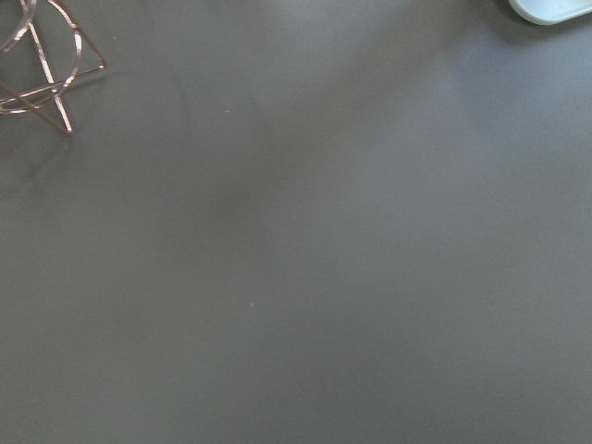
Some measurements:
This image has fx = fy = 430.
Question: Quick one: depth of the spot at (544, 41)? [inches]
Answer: The picture puts the spot at (544, 41) at a depth of 15.2 inches.

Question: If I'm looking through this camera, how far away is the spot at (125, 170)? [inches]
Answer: The picture puts the spot at (125, 170) at a depth of 13.3 inches.

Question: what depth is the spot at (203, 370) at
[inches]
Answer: Along the camera's viewing axis, the spot at (203, 370) is 12.8 inches out.

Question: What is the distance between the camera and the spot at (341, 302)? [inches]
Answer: In camera coordinates, the spot at (341, 302) has a depth of 13.5 inches.

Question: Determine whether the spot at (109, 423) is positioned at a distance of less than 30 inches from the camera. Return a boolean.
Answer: true

